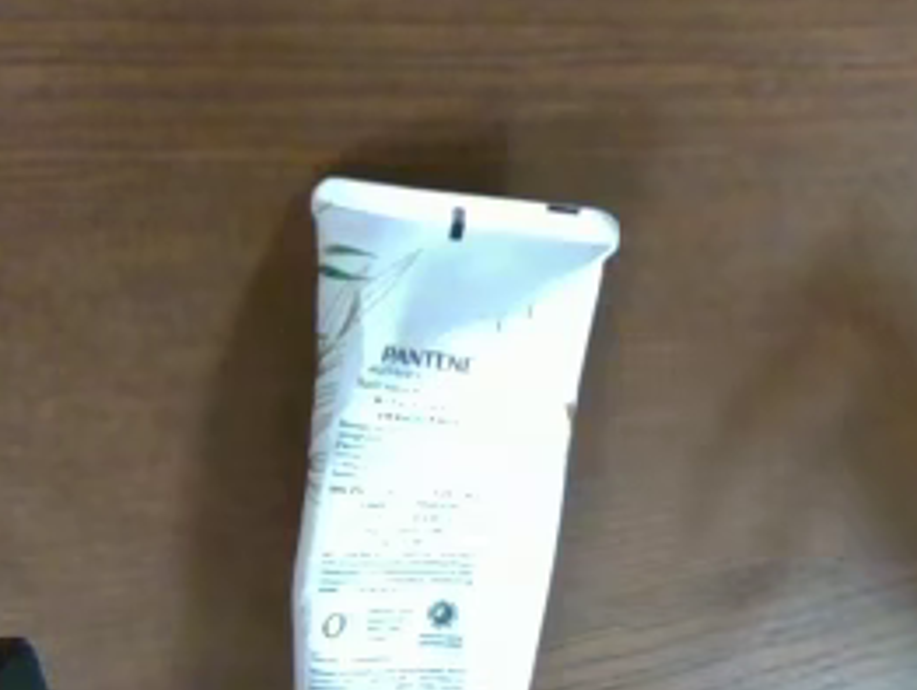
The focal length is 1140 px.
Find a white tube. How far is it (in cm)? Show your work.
Pixel: (460, 274)
Edge pixels: (303, 548), (551, 560)
Apparent size = sqrt((551 - 303)^2 + (560 - 548)^2) = 248 px
Real size ≈ 6.0 cm
Depth = focal length * real size / apparent size = 1140 * 6.0 / 248 = 27.6 cm
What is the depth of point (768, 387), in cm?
32.4
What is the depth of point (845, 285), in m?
0.325
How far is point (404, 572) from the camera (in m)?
0.271
